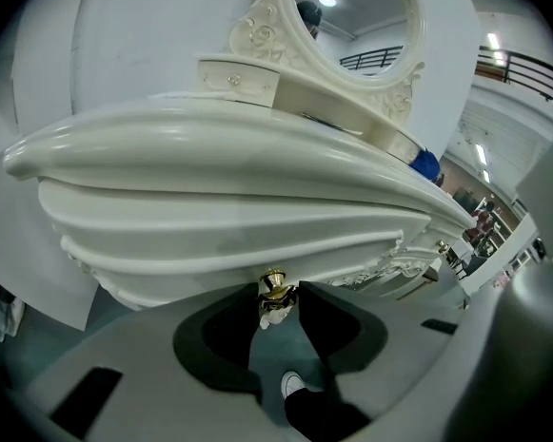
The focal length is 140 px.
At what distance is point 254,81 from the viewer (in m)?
0.213

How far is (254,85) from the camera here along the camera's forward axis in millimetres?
219

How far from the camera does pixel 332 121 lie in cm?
38.1

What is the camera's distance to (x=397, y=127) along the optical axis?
0.301 metres

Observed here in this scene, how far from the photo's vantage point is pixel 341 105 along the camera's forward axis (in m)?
0.292

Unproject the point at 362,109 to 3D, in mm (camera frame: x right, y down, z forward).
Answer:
(226, -292, 284)

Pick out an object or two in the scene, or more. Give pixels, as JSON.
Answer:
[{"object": "gold drawer knob", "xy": [274, 284]}]

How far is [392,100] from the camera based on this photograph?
1.064 feet

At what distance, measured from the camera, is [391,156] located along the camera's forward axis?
1.219 feet

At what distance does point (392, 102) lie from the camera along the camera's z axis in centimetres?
32.9

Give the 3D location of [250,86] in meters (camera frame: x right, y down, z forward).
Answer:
(-0.053, -0.270, 0.219)
